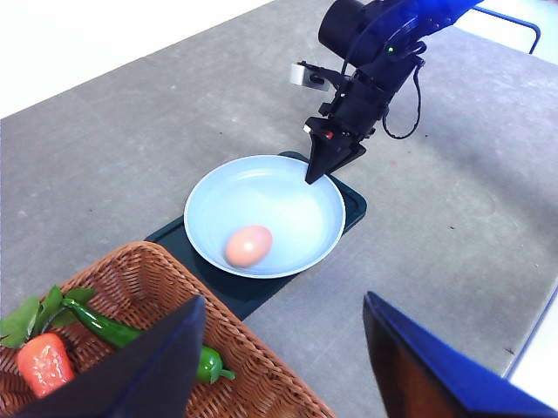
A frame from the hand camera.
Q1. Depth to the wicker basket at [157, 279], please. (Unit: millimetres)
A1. 425 mm

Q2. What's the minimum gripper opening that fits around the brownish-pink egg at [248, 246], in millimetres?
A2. 60 mm

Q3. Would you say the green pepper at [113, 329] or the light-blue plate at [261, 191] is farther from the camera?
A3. the light-blue plate

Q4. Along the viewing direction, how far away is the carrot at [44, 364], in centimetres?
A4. 33.6 cm

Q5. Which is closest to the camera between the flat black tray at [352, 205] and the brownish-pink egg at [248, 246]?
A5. the brownish-pink egg

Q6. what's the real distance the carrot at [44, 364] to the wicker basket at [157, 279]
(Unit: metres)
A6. 0.124 m

